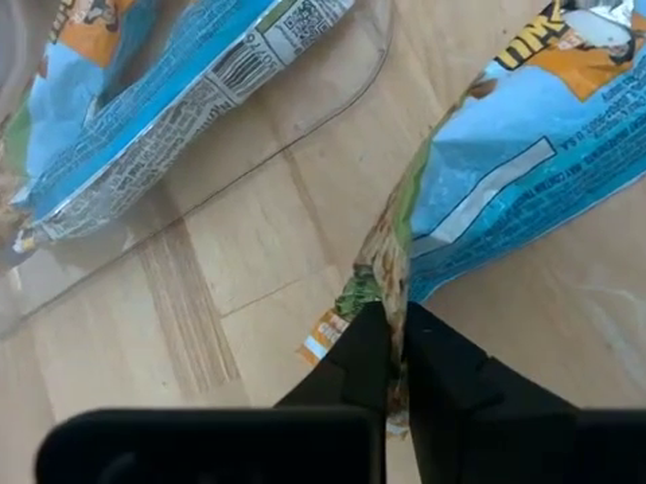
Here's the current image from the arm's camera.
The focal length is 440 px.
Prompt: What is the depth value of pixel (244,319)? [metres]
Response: ~0.15 metres.

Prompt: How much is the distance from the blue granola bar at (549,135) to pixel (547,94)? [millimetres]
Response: ~8 millimetres.

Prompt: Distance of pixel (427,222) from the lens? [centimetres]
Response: ~9 centimetres.

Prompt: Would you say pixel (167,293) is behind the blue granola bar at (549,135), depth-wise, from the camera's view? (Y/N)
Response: Y.

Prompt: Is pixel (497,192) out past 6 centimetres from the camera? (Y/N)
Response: Y.

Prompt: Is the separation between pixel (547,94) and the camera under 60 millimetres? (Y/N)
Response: N.

